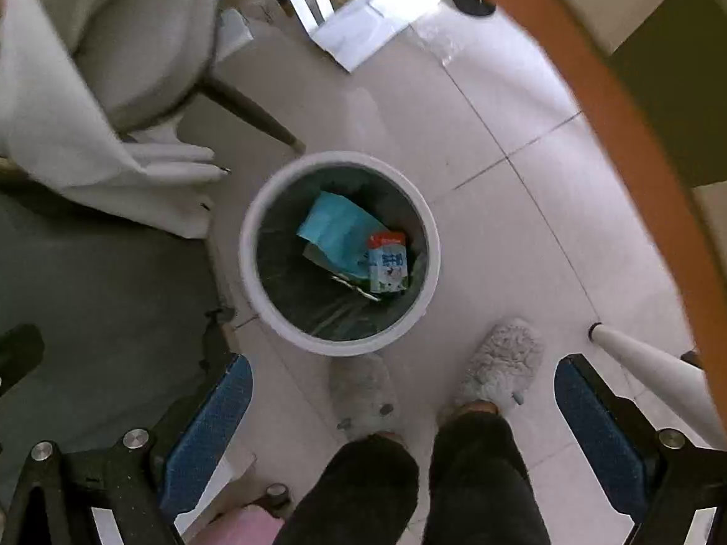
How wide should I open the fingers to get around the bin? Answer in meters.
0.251 meters.
